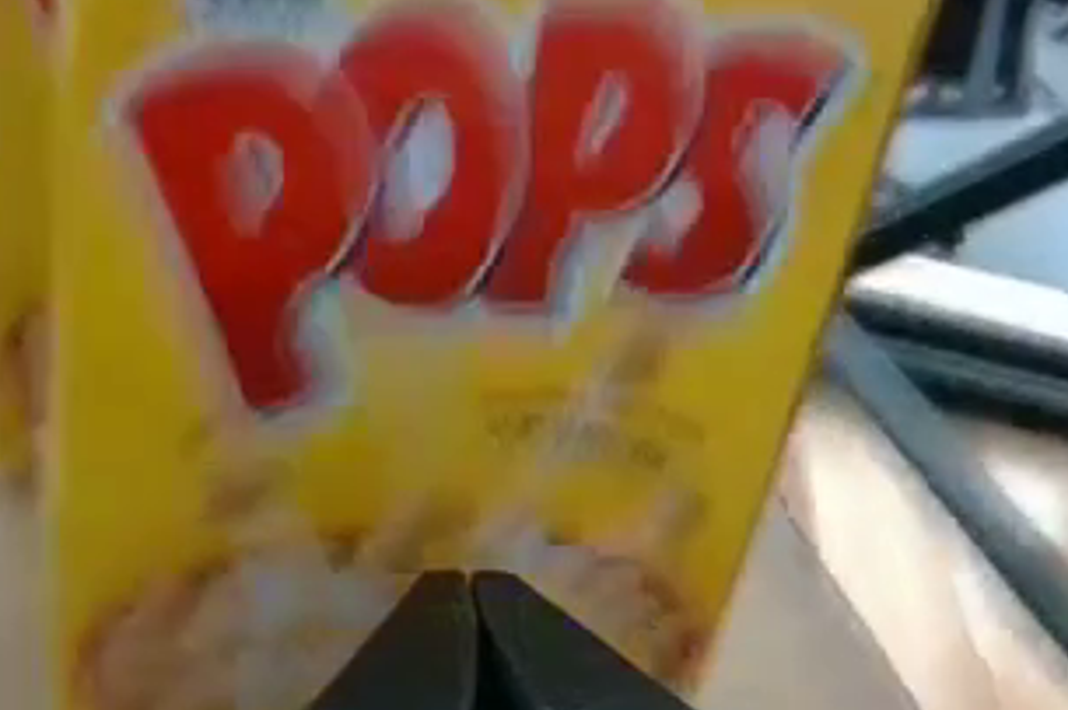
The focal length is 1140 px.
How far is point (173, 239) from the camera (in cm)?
9.8
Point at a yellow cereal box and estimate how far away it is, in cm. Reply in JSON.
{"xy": [495, 29], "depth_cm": 9.2}
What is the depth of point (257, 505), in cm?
11.1
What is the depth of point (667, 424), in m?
0.110
